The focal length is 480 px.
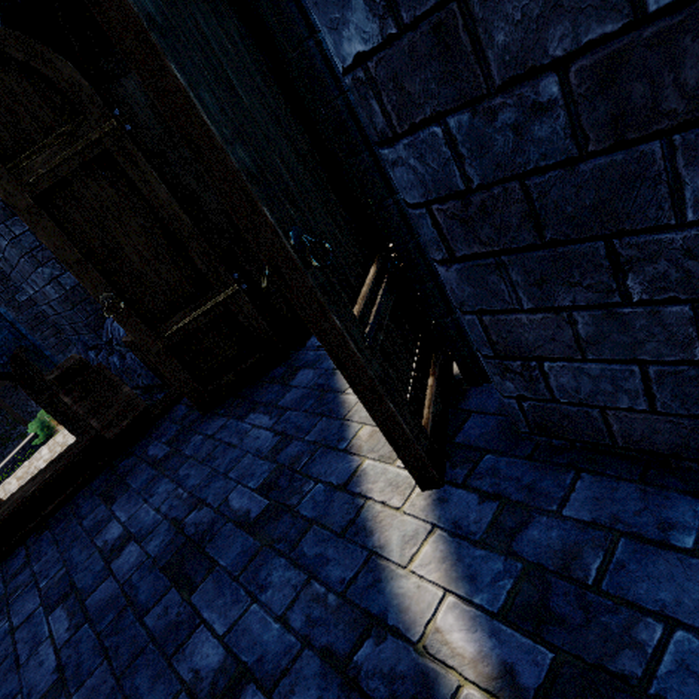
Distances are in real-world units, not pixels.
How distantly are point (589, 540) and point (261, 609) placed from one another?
1225 millimetres

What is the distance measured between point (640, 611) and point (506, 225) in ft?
3.38

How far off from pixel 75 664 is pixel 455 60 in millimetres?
2727

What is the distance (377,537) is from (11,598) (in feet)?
8.65

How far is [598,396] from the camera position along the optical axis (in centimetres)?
139

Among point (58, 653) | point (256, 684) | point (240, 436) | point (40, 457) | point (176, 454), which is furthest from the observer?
point (40, 457)

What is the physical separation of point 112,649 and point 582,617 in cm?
198

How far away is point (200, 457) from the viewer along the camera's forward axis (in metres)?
3.14

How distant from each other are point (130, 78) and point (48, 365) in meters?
13.4

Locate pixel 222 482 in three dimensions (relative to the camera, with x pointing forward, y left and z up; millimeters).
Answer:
(2717, 729, -777)

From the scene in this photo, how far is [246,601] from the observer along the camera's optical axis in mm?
1858

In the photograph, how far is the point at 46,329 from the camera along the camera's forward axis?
1126cm

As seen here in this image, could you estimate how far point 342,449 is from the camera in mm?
2352

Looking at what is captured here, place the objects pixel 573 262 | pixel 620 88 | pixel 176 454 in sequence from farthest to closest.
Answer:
pixel 176 454, pixel 573 262, pixel 620 88

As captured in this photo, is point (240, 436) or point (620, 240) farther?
point (240, 436)

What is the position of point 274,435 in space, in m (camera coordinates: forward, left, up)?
(2.85, 0.45, -0.53)

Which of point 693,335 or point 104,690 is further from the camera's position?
point 104,690

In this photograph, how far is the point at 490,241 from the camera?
129 centimetres

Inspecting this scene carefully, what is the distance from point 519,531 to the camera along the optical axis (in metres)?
1.47

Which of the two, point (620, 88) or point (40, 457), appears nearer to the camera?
point (620, 88)

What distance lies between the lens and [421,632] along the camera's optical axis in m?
1.37

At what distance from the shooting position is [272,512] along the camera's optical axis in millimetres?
2240

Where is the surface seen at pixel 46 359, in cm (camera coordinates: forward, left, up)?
(1397, 865, -35)
